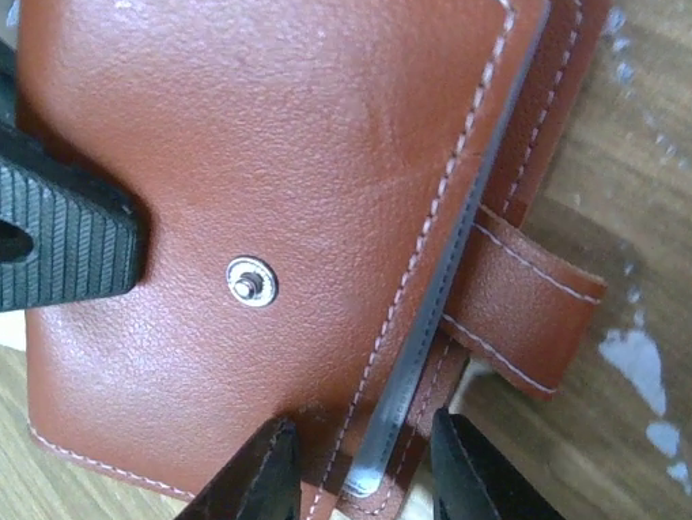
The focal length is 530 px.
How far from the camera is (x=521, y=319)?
0.079 m

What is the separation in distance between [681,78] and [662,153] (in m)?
0.011

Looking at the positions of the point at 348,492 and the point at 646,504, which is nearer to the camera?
the point at 646,504

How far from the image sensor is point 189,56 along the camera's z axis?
0.070 m

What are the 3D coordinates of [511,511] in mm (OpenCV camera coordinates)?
(19, 29, 61)

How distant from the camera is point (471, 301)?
8.3cm

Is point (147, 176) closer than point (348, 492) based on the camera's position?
Yes

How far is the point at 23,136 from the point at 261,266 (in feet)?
0.128

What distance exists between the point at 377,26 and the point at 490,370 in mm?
60

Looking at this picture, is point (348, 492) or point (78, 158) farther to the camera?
point (348, 492)

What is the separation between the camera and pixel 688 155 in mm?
75

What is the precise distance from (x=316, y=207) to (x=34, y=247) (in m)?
0.042

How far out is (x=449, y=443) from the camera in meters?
0.083

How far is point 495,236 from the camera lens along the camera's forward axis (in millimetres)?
78

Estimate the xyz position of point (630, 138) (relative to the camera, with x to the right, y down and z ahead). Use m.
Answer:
(0.043, -0.018, 0.078)

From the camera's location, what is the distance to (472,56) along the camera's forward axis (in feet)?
0.203

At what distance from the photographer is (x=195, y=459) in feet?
0.342

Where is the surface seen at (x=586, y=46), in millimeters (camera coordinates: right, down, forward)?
(33, -29, 72)

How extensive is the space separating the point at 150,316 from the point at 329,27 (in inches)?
2.29

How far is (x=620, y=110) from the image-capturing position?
0.079 metres
